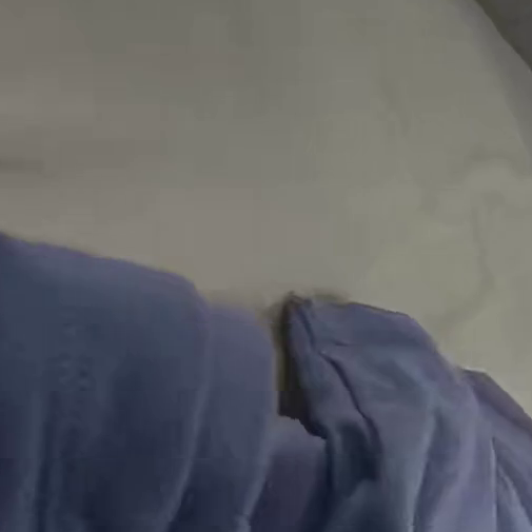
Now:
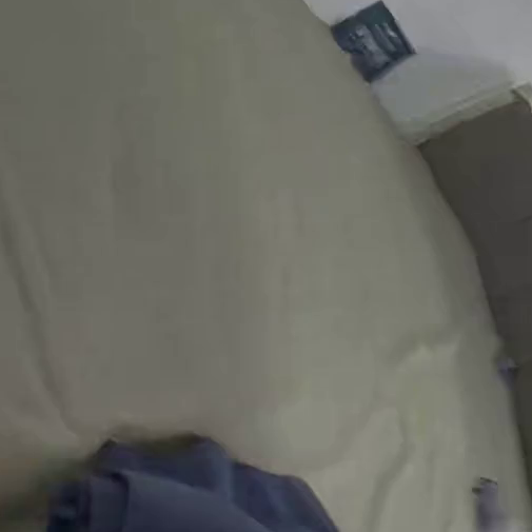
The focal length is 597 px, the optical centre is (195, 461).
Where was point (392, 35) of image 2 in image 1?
out of view
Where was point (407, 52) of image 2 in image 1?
out of view
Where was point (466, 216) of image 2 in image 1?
out of view
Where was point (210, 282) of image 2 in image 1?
out of view
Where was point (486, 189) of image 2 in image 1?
out of view
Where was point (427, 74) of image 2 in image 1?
out of view
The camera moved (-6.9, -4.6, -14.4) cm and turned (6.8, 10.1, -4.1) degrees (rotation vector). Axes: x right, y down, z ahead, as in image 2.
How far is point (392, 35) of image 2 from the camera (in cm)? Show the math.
In image 1: out of view, so can't triangulate
Depth ≈ 100.6 cm
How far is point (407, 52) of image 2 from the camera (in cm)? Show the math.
In image 1: out of view, so can't triangulate
Depth ≈ 104.8 cm
